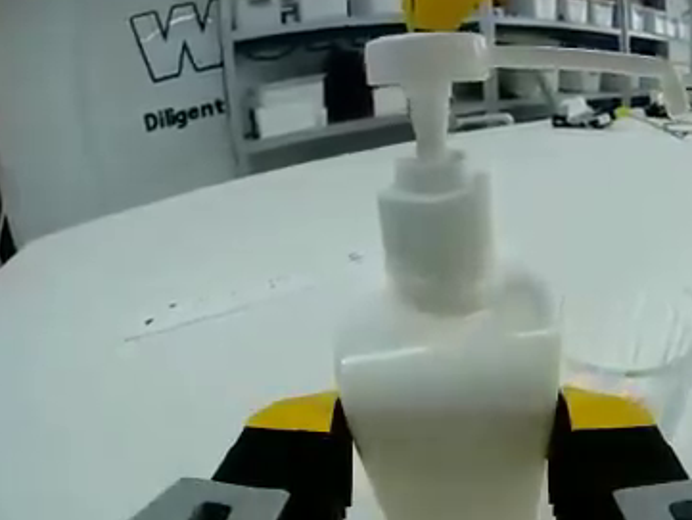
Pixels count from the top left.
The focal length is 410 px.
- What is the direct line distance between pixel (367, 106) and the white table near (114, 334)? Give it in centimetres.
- ~220.7 centimetres
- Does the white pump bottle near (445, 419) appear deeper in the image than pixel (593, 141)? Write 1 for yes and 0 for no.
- 0
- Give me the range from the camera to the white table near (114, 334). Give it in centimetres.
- ~37.4 centimetres
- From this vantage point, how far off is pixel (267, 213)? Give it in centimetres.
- ~65.9 centimetres
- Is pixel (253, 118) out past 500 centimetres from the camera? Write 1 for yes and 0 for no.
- 0
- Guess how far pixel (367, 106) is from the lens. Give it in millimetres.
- ~2315 millimetres
